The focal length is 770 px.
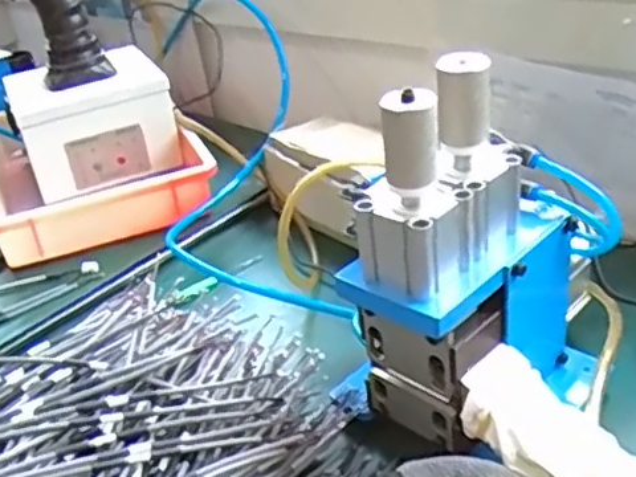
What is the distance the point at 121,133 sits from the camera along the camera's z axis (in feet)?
2.86

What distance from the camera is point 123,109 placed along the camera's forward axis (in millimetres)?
864

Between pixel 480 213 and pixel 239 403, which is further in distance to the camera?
pixel 239 403

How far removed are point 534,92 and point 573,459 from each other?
1.205 ft

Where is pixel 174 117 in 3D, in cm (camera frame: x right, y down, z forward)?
(-16.9, -14.2, 89.3)

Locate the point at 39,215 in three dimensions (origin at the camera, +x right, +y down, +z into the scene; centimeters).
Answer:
(-27.9, -2.3, 75.5)

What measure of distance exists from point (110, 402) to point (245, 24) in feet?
2.09

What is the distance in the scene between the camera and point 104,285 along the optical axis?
0.74m

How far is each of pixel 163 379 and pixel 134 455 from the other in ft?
0.20

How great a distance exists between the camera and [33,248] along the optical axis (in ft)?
2.51

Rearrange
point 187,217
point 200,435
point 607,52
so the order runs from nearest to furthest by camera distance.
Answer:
point 200,435 < point 607,52 < point 187,217

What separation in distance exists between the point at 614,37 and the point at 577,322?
0.886ft

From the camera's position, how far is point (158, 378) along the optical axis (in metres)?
0.53

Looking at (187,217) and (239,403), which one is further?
(187,217)

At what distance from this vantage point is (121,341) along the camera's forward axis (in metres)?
0.56

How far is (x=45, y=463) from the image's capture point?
47.1 centimetres

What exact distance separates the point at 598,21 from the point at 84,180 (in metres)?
0.56

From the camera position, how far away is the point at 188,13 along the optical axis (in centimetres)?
100.9

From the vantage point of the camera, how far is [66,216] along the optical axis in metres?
0.76

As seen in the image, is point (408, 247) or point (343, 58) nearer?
point (408, 247)

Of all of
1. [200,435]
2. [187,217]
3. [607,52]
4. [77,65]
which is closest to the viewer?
[200,435]

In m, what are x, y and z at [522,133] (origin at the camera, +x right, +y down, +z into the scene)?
(0.202, -0.104, 0.765)

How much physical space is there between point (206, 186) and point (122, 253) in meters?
0.11
